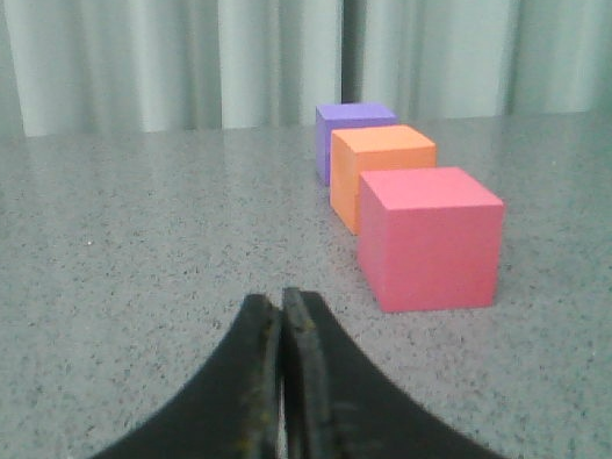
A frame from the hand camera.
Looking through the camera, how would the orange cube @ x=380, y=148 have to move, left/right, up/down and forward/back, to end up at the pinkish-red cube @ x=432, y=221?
0.9 centimeters to the right, 4.5 centimeters down, 9.5 centimeters back
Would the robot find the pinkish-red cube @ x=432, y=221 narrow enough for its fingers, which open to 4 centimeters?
no
